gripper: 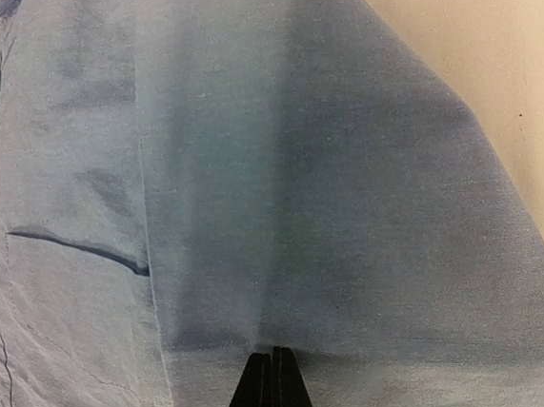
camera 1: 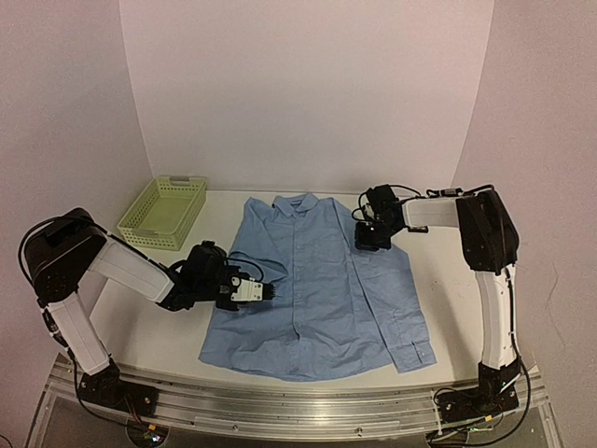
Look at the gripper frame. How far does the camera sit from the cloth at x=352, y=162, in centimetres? 8.6
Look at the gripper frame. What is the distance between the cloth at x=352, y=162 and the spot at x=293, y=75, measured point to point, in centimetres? 3.0
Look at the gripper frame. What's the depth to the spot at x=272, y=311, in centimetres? 9.3
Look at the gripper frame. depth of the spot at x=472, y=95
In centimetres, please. 8.2
